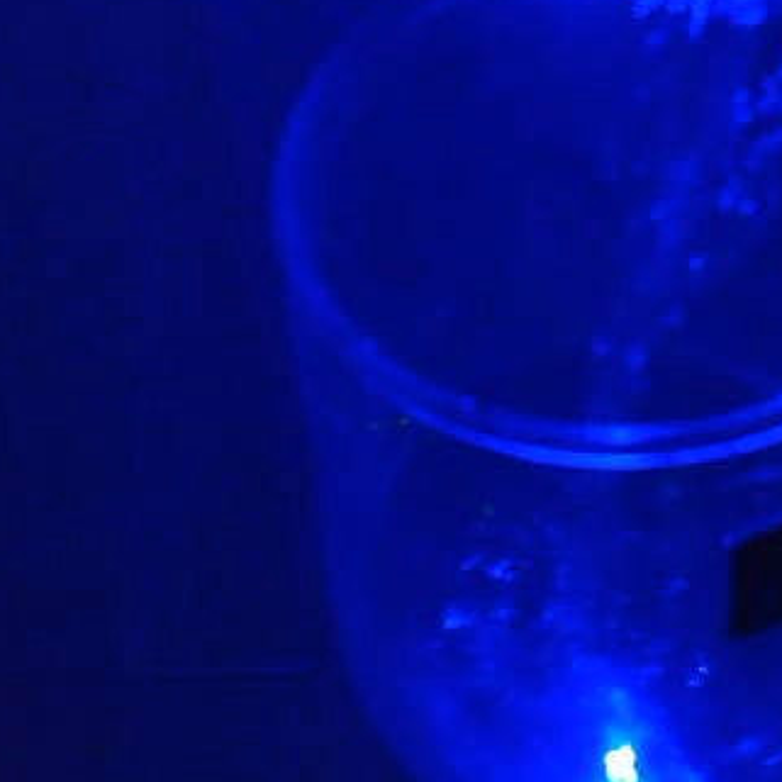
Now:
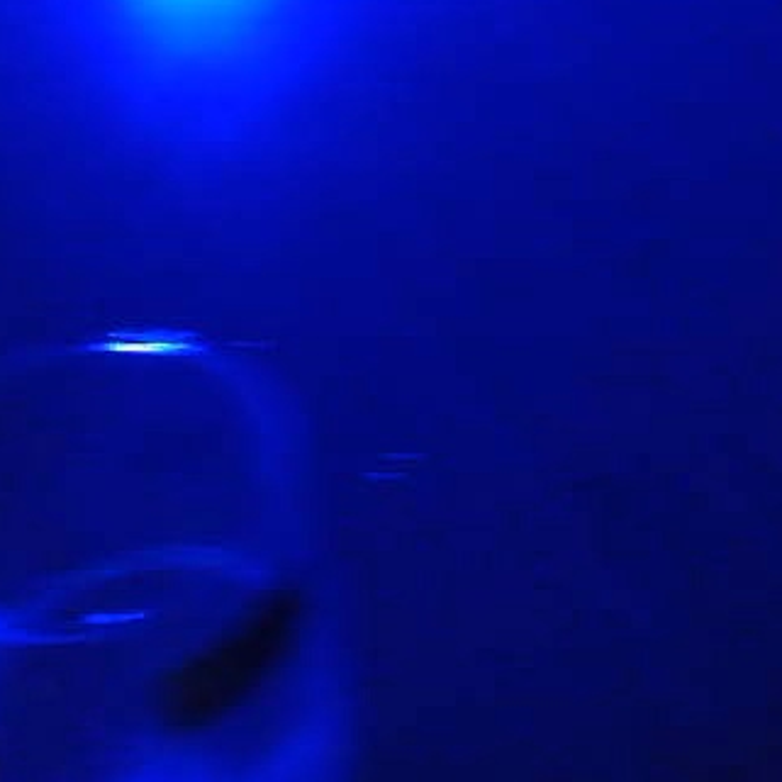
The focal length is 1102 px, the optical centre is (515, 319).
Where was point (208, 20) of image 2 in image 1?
out of view
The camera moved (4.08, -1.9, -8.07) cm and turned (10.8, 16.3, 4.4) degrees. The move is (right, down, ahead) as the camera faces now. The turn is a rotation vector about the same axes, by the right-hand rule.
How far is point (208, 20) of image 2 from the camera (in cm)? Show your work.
Match in image 1: out of view, so can't triangulate
Depth by eye ≈ 73.1 cm
